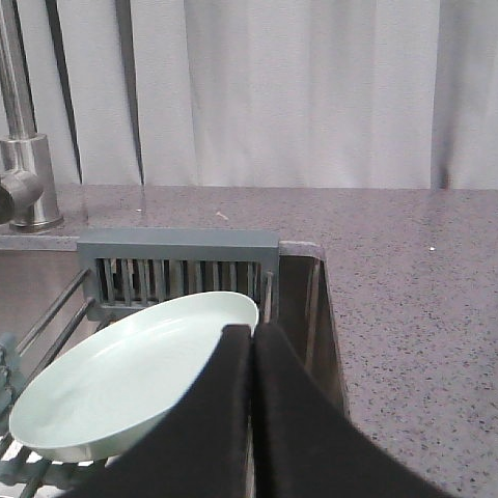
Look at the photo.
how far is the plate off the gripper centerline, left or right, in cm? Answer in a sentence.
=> Centering the tool tip on the plate calls for a sideways translation of 10.8 centimetres left.
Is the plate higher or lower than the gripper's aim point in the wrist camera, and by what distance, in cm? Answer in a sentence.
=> In the wrist view, the vertical jog that puts the tool tip in line with the plate is 17.4 centimetres down.
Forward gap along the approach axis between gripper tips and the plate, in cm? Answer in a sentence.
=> The fingertips would draw even with the plate after a forward move of 21.1 centimetres.
